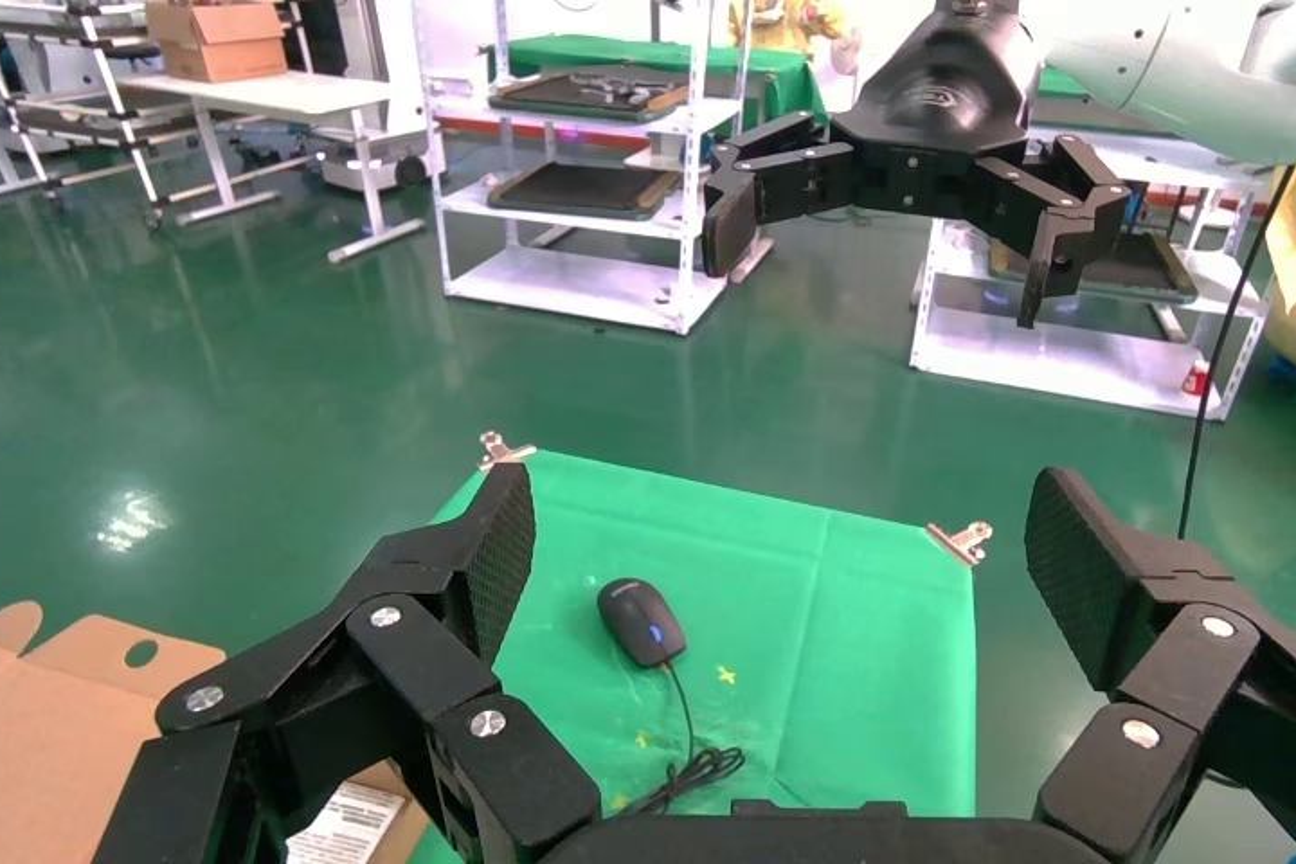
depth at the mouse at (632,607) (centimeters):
73
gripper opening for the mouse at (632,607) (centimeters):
6
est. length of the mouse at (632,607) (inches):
4
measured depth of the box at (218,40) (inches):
126
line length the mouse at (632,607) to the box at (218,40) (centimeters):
369
